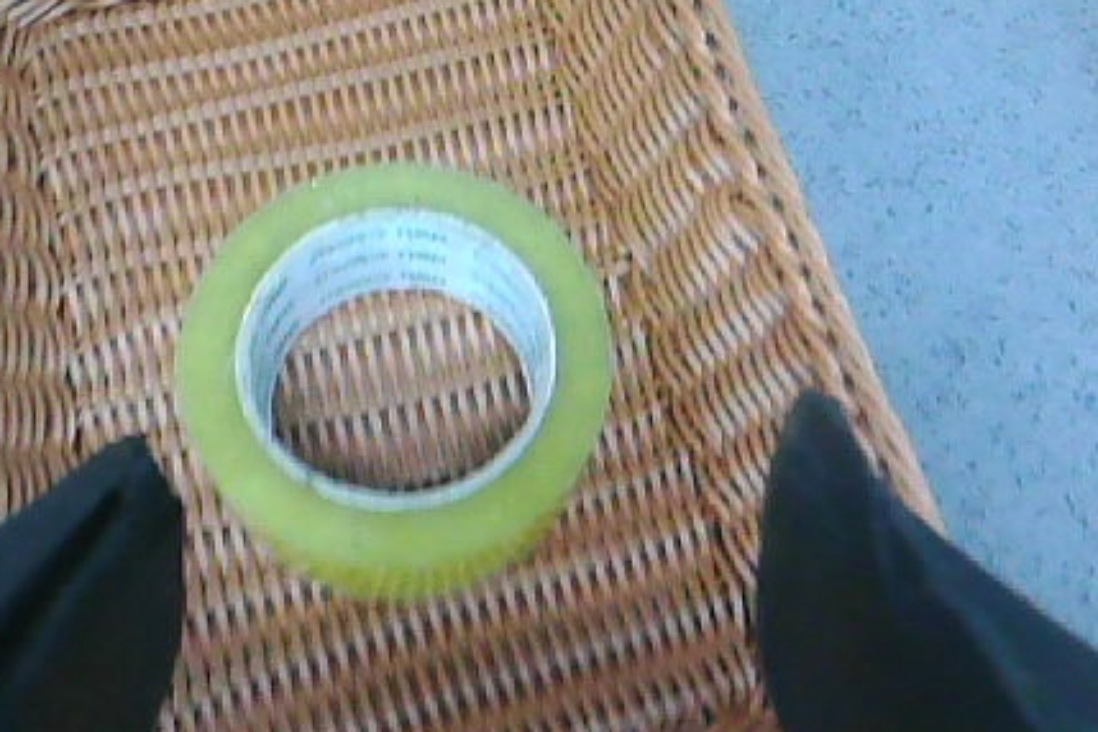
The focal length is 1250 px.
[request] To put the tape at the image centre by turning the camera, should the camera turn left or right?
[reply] left
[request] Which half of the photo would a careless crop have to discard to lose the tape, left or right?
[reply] left
